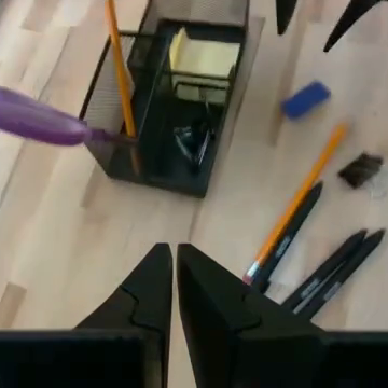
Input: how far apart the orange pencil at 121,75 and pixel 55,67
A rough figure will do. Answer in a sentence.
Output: It's about 16 cm.
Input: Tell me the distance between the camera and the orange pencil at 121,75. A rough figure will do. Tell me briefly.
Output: 30 cm, roughly.
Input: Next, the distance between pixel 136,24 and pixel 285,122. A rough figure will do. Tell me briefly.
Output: Estimated: 22 cm.
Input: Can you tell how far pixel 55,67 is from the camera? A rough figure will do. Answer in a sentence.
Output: It's 41 cm away.
